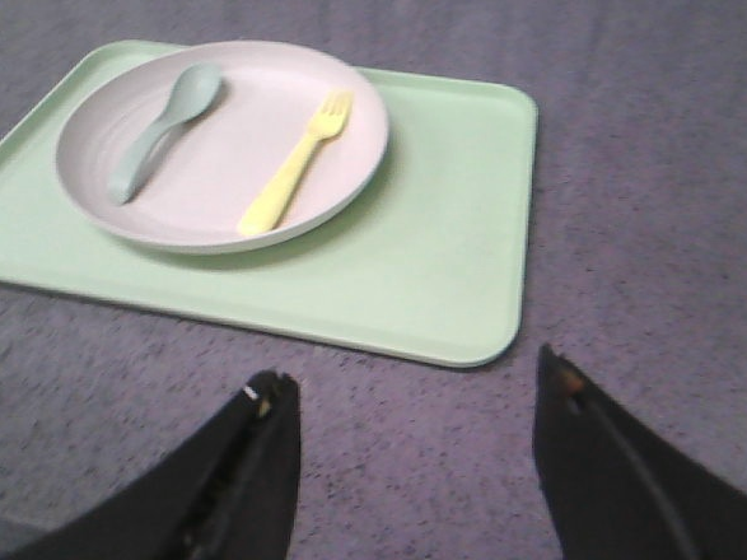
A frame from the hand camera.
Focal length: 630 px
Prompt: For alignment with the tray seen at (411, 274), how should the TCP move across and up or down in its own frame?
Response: right: 0.2 cm, then down: 8.5 cm

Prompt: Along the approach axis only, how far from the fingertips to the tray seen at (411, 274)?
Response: ~25.7 cm

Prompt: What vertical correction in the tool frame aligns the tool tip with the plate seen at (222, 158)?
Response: down: 3.4 cm

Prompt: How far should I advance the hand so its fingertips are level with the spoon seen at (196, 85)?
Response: ~40.3 cm

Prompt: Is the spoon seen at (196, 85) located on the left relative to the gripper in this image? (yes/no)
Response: yes

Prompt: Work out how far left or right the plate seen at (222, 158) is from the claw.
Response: left: 13.6 cm

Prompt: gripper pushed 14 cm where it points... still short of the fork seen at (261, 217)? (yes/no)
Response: yes

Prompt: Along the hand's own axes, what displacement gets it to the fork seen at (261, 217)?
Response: left: 9.4 cm, then down: 5.6 cm, then forward: 28.1 cm

